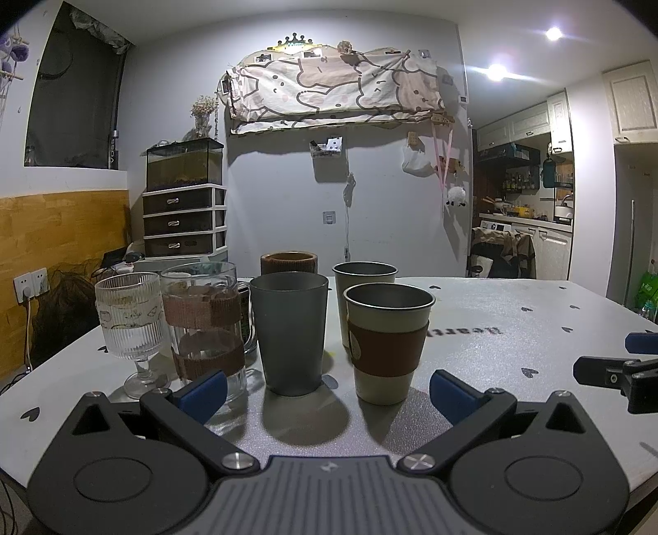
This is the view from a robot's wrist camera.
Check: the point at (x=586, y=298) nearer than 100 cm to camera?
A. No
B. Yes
B. Yes
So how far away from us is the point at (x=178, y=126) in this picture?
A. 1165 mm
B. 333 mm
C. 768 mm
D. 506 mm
A. 1165 mm
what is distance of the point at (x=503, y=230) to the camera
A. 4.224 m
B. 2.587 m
B. 2.587 m
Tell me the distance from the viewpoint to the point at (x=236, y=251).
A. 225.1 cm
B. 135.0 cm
B. 135.0 cm
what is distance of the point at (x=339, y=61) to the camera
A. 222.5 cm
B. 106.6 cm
B. 106.6 cm
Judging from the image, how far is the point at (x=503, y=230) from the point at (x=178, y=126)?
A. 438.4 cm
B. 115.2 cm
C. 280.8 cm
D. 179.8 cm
C. 280.8 cm
